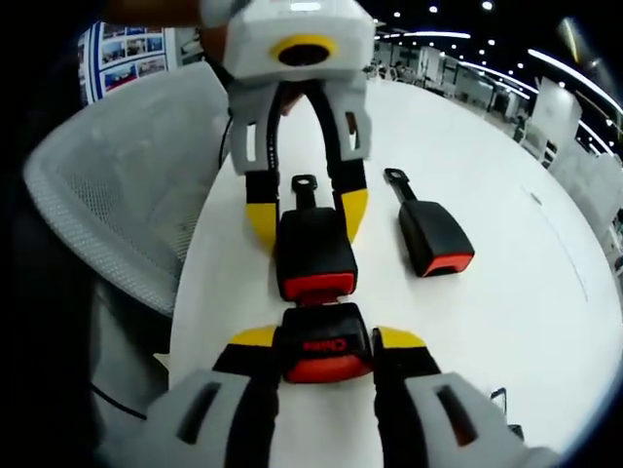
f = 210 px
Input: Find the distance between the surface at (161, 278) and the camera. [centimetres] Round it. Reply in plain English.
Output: The camera sees the surface at (161, 278) at a depth of 15 centimetres.
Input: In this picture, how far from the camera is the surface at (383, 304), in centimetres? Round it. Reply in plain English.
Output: The surface at (383, 304) sits 14 centimetres from the camera.
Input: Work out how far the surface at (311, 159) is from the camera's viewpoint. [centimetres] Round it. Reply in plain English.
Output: From the lens, the surface at (311, 159) is about 27 centimetres away.
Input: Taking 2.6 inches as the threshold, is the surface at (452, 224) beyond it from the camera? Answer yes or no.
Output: yes
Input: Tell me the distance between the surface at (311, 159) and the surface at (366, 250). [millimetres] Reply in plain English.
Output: The surface at (311, 159) and the surface at (366, 250) sit about 164 millimetres from each other.
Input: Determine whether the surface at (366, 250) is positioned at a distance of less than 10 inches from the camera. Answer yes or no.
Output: yes
